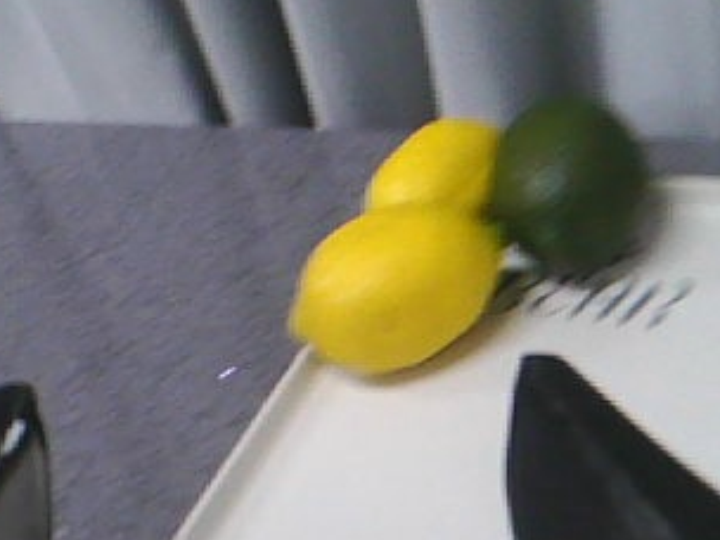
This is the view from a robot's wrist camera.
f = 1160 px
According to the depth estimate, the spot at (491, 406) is 0.465 m from the camera.
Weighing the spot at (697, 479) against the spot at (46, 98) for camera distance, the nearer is the spot at (697, 479).
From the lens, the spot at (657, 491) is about 0.090 m away.
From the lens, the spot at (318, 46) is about 0.659 m away.
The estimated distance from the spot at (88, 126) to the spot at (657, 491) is 0.685 m.
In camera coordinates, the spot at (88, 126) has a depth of 0.737 m.
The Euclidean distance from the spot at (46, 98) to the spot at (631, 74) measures 0.392 m.
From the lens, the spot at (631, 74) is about 0.593 m away.
